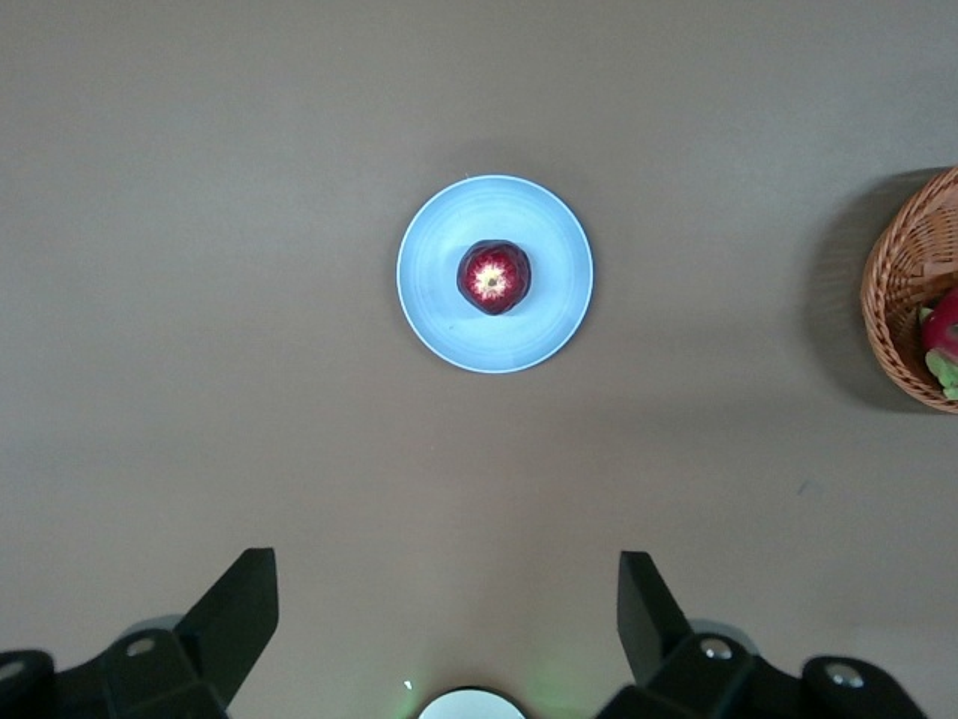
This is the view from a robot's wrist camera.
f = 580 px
- I'm wondering whether the apple at <494, 277> is less wide than 3 cm.
- Nope
- I'm wondering whether the blue plate at <490, 205> is less wide than 44 cm.
- Yep
